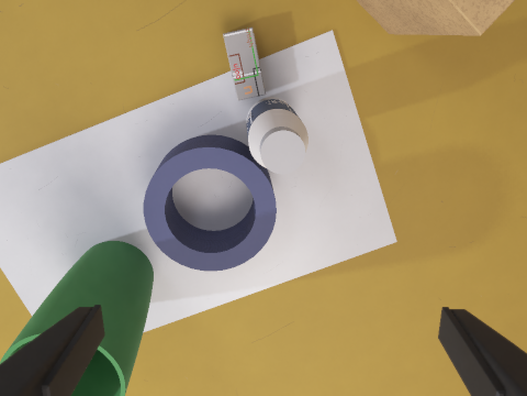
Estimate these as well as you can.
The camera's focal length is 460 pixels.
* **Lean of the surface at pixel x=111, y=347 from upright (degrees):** 1
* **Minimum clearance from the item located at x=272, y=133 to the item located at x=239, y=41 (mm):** 4
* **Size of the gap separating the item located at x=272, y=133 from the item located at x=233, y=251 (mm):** 8
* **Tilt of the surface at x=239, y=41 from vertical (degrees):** 90
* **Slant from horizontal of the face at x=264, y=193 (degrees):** 0
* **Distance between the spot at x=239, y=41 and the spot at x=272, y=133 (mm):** 112
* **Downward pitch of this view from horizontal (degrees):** 70
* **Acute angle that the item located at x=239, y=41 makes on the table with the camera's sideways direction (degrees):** 78
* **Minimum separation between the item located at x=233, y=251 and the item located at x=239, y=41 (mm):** 35
